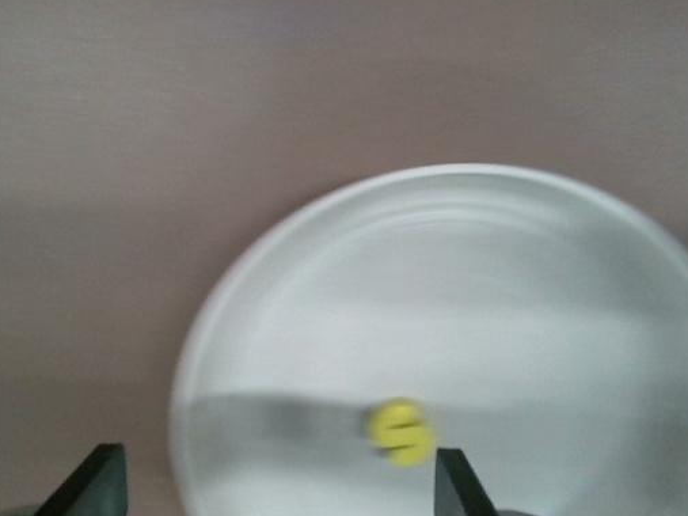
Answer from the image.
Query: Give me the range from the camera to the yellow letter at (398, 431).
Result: 20.0 cm.
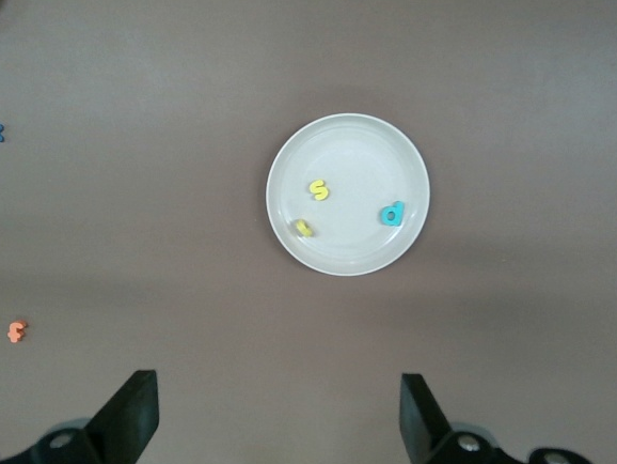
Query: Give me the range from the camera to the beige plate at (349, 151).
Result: 50.9 cm.
